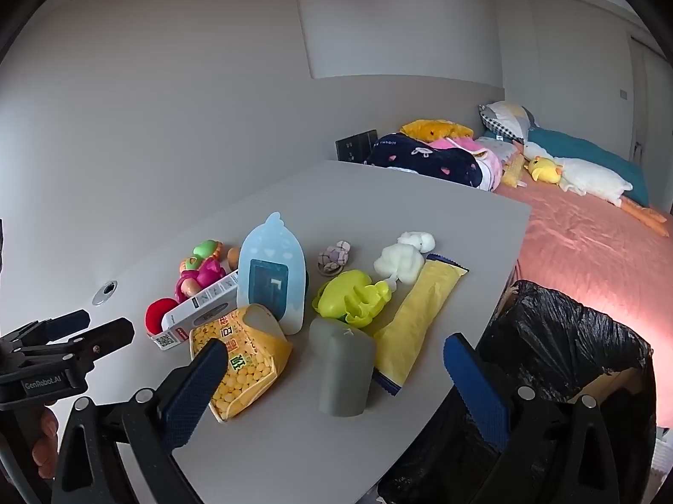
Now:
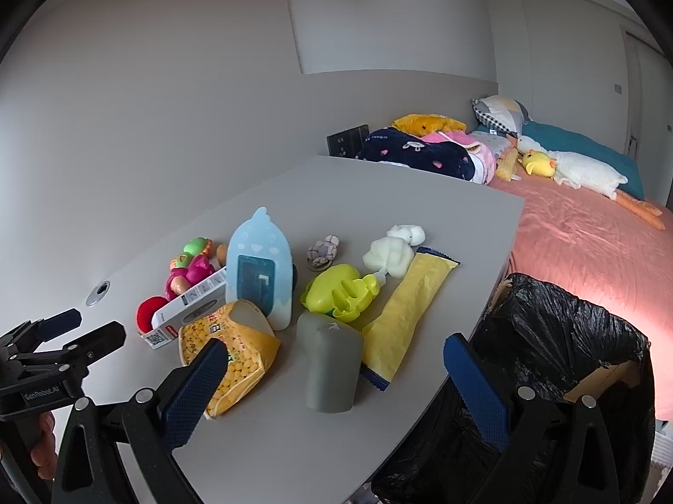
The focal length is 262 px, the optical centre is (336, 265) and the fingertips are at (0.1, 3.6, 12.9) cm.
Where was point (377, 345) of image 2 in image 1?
[389, 351]
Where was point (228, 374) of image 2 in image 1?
[238, 377]
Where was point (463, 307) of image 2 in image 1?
[472, 314]
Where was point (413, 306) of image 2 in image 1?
[424, 312]
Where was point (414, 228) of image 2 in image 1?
[424, 235]
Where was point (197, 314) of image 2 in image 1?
[208, 317]
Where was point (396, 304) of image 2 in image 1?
[407, 310]
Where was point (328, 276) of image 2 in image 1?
[340, 281]
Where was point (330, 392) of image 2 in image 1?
[343, 396]
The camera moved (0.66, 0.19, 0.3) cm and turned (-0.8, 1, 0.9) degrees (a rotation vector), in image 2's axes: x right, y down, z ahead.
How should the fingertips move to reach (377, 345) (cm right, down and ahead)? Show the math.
Match in image 1: (389, 351)
Lens distortion: small
Without the rotation = (389, 351) rotated by (0.8, -1, -0.9) degrees = (385, 346)
Parallax in x = 385 - 377 = 8 px, too small to triangulate
Depth ~ 17.1 cm
Right of the camera ~ 2.8 cm
Down from the camera ~ 5.5 cm
From the fingertips = (right, down, depth) - fingertips = (2.8, 5.5, 17.1) - (0.1, 3.6, 12.9) = (2.7, 1.9, 4.2) cm
Between the fingers? no
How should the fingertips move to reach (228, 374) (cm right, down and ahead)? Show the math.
Match in image 1: (238, 377)
Lens distortion: too large to triangulate
Depth ~ 17.1 cm
Right of the camera ~ -8.1 cm
Down from the camera ~ 8.1 cm
From the fingertips = (right, down, depth) - fingertips = (-8.1, 8.1, 17.1) - (0.1, 3.6, 12.9) = (-8.2, 4.5, 4.2) cm
Between the fingers? no
